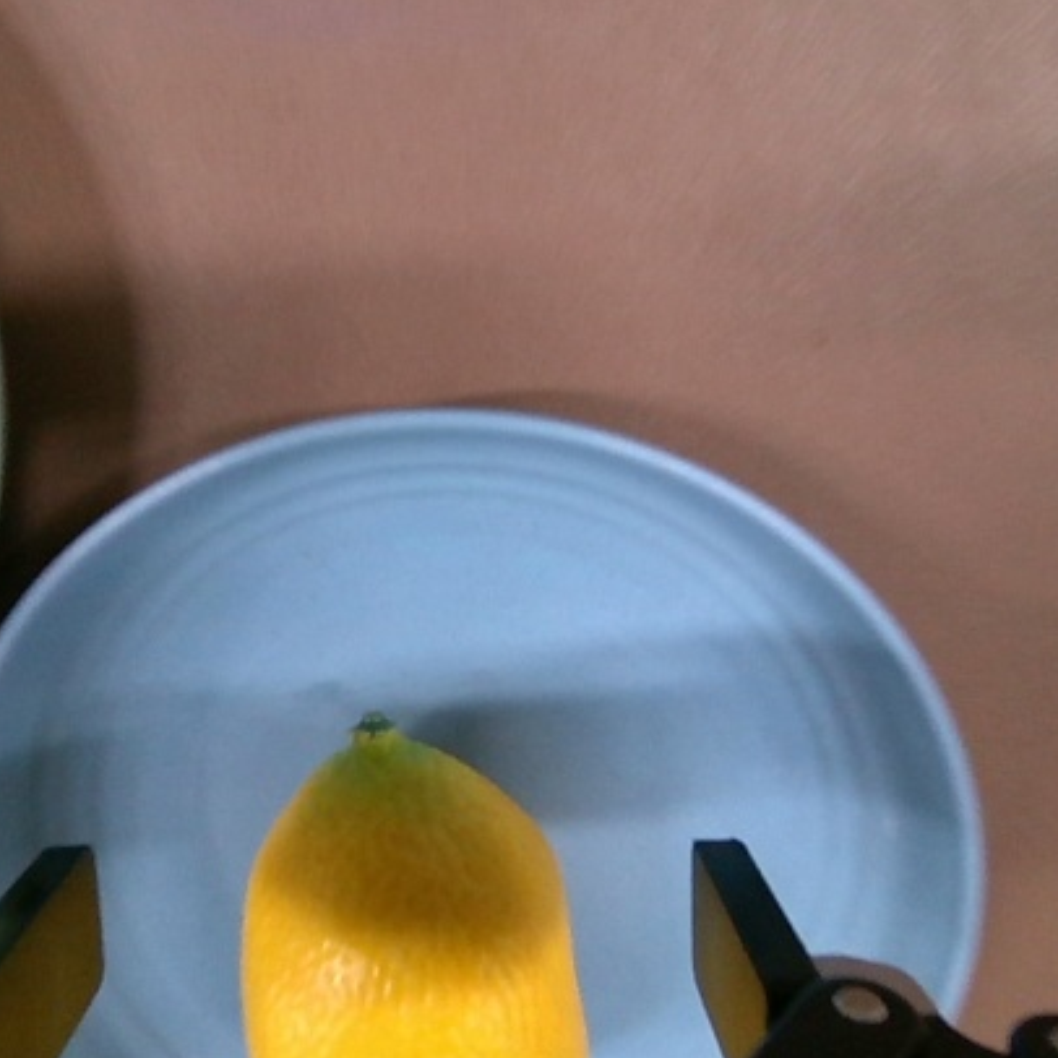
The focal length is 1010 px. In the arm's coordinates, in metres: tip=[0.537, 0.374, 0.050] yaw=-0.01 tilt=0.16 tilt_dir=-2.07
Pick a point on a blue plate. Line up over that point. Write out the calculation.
Blue plate: at (571, 608)
Going straight down, the gripper lands at: (402, 835)
Error right in the image ≈ 0.029 m
Error up in the image ≈ 0.027 m
Image right, in the arm's axes = (cos(yaw), sin(yaw)) = (cos(-0.01), sin(-0.01)) = (1.000, -0.010)
Image up, in the arm's axes = (-sin(yaw), cos(yaw)) = (0.010, 1.000)
Move = error right · image right + error up · image up = 0.029 · (1.000, -0.010) + 0.027 · (0.010, 1.000) = (0.029, 0.027) m
Goal = tip + move = (0.537, 0.374) + (0.029, 0.027) = (0.566, 0.401) m
Length of the move = √(0.029² + 0.027²) = 0.040 m
Lined up already (within 0.02 m)? 0.040 ≥ 0.02, so no
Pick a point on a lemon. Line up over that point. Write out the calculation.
Lemon: at (410, 942)
Going straight down, the gripper lands at: (402, 835)
Error right in the image ≈ 0.003 m
Error up in the image ≈ -0.010 m
Image right, in the arm's axes = (cos(yaw), sin(yaw)) = (cos(-0.01), sin(-0.01)) = (1.000, -0.010)
Image up, in the arm's axes = (-sin(yaw), cos(yaw)) = (0.010, 1.000)
Move = error right · image right + error up · image up = 0.003 · (1.000, -0.010) + (-0.010) · (0.010, 1.000) = (0.003, -0.010) m
Goal = tip + move = (0.537, 0.374) + (0.003, -0.010) = (0.540, 0.364) m
Length of the move = √(0.003² + (-0.010)²) = 0.010 m
Lined up already (within 0.02 m)? 0.010 < 0.02, so yes
